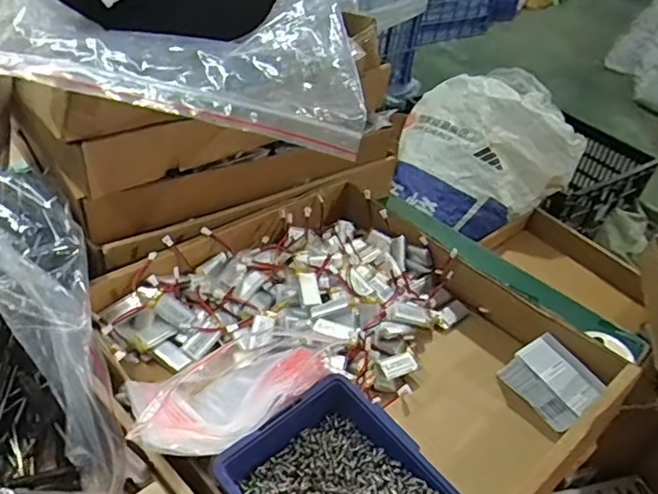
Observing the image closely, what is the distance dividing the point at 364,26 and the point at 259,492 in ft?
1.58

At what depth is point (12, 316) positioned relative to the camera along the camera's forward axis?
0.40 m

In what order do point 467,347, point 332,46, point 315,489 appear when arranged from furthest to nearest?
point 467,347 > point 332,46 > point 315,489

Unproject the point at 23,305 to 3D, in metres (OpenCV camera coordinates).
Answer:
(-0.214, 0.041, 0.401)

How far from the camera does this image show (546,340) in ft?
1.77

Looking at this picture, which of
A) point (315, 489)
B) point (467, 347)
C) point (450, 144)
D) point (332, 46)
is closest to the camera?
point (315, 489)

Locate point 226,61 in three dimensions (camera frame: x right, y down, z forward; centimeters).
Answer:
(-8.7, -15.9, 49.0)

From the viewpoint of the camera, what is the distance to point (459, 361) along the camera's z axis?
55.2 centimetres

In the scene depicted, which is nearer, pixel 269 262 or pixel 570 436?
pixel 570 436

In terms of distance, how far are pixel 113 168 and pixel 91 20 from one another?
0.13 metres

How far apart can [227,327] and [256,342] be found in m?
0.03

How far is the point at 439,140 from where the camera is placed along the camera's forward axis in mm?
1345

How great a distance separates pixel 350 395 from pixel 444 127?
103.0cm

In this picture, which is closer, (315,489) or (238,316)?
(315,489)

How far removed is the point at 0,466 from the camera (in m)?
0.42

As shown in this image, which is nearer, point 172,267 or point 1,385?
point 1,385

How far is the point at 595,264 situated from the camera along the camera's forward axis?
1317mm

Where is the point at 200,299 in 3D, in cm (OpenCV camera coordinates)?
(-12.0, 4.9, 53.6)

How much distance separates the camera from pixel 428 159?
4.414 ft

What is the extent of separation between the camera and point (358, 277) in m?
0.58

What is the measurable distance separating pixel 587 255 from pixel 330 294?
969mm

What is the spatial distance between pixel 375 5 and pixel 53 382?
1.56 meters

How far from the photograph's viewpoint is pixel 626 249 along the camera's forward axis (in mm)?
1539
